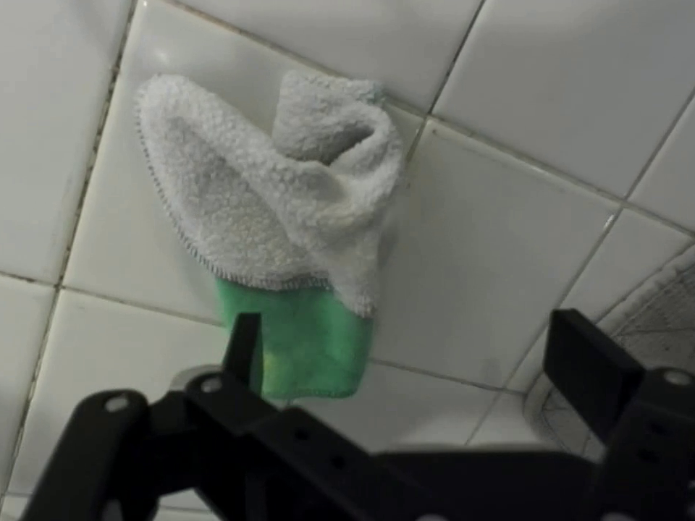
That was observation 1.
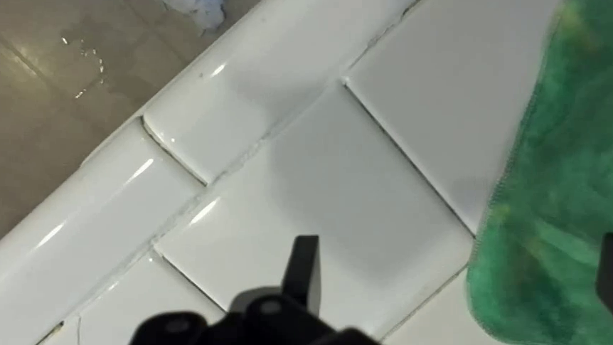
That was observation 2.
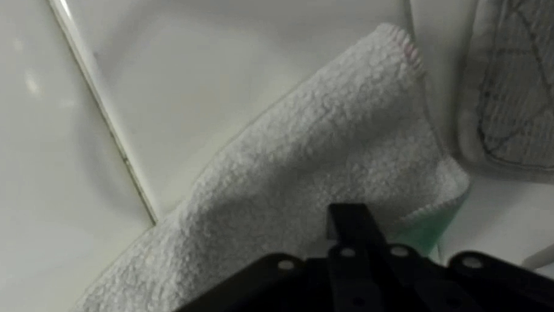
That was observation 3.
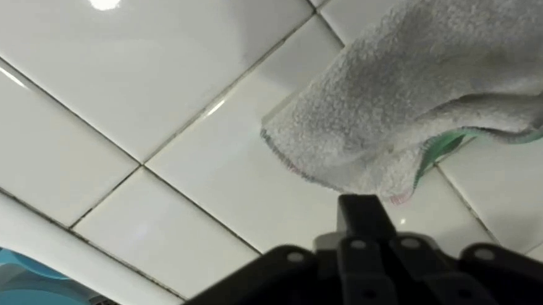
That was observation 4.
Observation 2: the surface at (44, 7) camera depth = 113.4 cm
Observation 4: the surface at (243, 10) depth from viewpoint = 19.4 cm
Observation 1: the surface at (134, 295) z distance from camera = 20.7 cm
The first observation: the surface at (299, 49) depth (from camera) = 18.5 cm
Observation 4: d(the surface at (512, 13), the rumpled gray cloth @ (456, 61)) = 3.2 cm
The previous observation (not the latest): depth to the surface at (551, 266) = 22.8 cm
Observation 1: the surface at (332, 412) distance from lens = 26.4 cm
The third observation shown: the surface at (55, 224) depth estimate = 14.3 cm
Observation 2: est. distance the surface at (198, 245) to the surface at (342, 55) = 10.6 cm
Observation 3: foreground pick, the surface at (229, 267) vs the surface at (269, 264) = The surface at (269, 264)
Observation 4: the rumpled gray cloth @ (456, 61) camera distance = 20.6 cm
